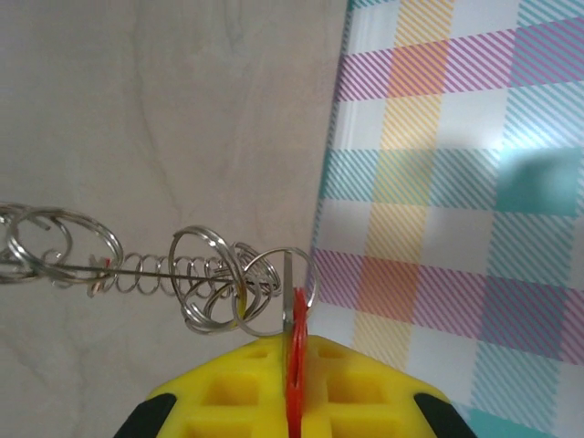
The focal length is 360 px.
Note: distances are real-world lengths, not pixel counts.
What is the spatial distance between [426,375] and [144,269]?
411 mm

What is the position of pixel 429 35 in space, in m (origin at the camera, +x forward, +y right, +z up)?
(0.568, 0.226, 0.296)

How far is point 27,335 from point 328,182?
0.472 meters

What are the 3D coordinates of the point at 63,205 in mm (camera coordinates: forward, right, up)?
(269, -170, 11)

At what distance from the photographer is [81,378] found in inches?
11.56

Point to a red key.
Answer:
(297, 333)

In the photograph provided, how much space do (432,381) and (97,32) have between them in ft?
1.833

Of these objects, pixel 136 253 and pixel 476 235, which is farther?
pixel 476 235

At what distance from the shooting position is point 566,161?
45.5 cm

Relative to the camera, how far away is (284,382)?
0.218ft

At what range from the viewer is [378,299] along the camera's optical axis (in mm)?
553

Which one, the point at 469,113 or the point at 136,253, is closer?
the point at 136,253

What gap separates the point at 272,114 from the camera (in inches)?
18.48

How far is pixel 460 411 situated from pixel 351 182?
36.5 cm

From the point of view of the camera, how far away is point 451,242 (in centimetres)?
51.1

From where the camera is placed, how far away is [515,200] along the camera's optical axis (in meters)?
0.478

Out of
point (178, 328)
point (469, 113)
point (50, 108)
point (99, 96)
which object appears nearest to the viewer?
point (50, 108)

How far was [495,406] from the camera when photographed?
0.457 m
